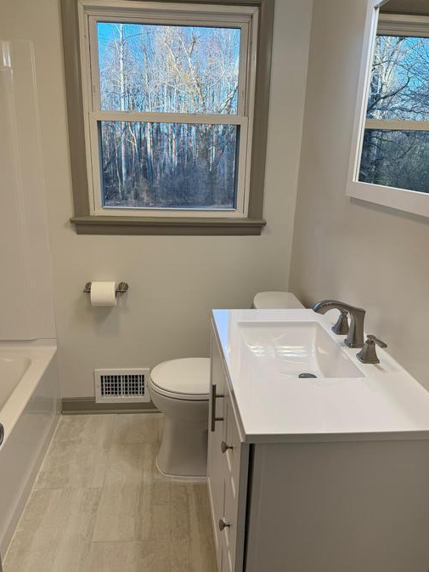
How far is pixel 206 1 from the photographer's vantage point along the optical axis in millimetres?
2191

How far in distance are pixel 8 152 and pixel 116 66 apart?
0.67 metres

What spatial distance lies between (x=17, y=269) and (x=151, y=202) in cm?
78

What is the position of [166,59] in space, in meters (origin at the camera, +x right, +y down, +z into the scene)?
(-0.23, -1.10, 2.30)

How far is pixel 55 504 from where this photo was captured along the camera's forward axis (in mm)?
1975

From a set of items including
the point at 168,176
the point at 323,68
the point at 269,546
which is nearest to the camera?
the point at 269,546

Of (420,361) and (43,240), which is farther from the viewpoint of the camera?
(43,240)

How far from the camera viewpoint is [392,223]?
1422mm

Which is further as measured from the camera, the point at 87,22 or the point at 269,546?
the point at 87,22

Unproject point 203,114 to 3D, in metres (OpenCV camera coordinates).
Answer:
(-0.06, -0.85, 2.35)

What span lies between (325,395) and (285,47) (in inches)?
70.8

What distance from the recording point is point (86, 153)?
2.33m

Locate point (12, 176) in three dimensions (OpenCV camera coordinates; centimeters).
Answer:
(-100, -54, 230)

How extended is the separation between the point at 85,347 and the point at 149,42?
5.24ft

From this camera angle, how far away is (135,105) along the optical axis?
233cm

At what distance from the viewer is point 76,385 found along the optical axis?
8.71ft

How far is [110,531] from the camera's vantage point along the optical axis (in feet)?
6.06

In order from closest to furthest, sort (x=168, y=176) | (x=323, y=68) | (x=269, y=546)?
(x=269, y=546), (x=323, y=68), (x=168, y=176)

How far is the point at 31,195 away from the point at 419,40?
1.83m

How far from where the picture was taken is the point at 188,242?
8.20ft

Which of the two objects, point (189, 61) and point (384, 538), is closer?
point (384, 538)

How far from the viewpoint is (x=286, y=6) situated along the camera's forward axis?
2.23 meters

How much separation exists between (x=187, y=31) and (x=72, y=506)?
7.37 ft
